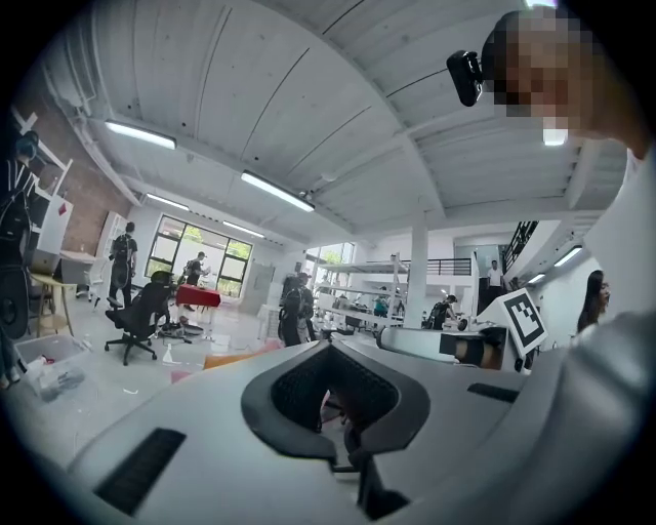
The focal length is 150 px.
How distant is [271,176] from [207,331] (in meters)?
3.217

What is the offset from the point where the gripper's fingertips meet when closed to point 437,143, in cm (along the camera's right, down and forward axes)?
(115.0, -134.5, 108.7)

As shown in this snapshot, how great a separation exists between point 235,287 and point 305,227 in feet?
12.781

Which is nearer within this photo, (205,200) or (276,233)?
(205,200)

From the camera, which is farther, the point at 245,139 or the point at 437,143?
the point at 245,139

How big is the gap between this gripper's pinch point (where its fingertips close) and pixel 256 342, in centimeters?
348.1

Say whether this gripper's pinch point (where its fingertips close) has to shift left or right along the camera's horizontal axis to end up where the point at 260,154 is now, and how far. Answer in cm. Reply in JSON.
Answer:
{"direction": "left", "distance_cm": 96.2}

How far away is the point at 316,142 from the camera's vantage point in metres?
1.565

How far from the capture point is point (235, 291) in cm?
552.7

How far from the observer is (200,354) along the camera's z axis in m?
1.679

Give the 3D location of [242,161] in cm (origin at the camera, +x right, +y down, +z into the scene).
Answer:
(-132.5, -158.0, 194.9)

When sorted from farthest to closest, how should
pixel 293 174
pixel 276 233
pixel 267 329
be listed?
pixel 276 233 → pixel 267 329 → pixel 293 174

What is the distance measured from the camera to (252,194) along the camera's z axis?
9.370 ft

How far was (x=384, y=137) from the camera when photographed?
4.393 feet

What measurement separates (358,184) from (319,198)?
0.828 m

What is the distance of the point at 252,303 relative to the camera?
17.301 feet

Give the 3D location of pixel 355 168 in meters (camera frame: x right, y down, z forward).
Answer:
(0.360, -1.290, 1.886)

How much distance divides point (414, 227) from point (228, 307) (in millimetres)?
5981

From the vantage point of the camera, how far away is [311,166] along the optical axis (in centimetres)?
198.2

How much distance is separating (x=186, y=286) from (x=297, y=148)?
3.195m

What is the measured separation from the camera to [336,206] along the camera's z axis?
2.902 metres

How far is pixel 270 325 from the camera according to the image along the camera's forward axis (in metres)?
2.707

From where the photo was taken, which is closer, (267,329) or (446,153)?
(446,153)

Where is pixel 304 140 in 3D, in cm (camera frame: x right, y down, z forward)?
(-28.3, -147.9, 156.3)

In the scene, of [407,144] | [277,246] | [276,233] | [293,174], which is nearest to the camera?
[407,144]

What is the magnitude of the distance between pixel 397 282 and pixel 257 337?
3.055 meters

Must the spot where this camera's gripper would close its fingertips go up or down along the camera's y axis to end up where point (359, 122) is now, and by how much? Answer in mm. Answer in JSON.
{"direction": "up", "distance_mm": 1491}
